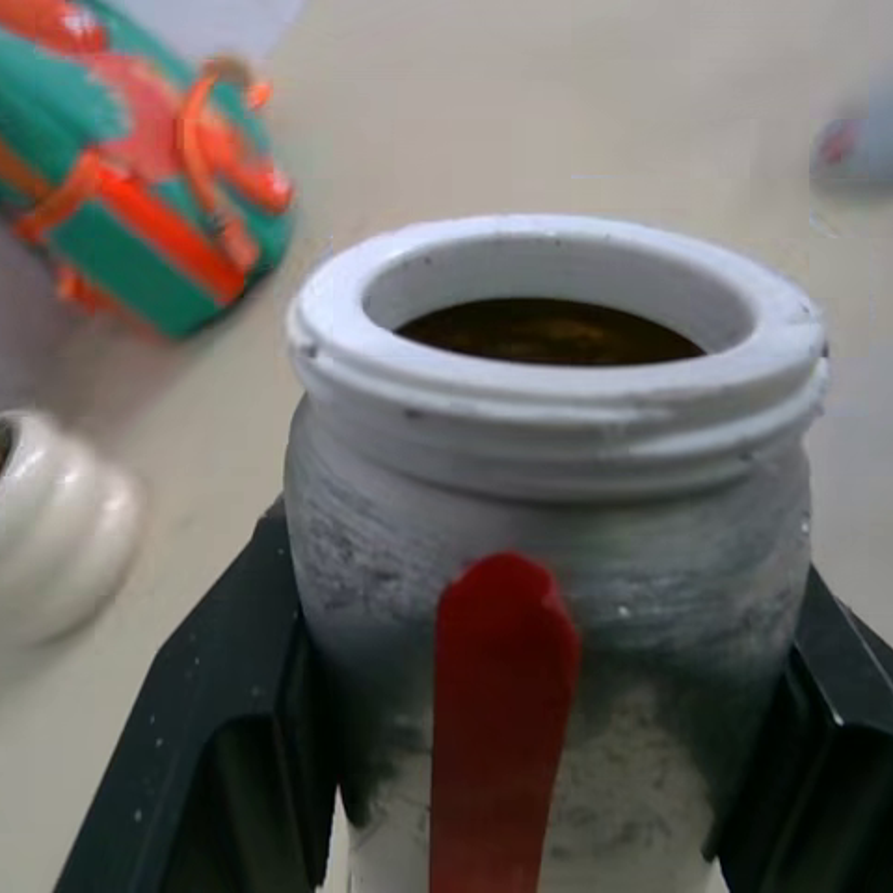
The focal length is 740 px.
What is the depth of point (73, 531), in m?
0.356
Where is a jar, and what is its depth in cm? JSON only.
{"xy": [648, 482], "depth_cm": 5.2}
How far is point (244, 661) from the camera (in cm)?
6.0
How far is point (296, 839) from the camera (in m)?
0.064
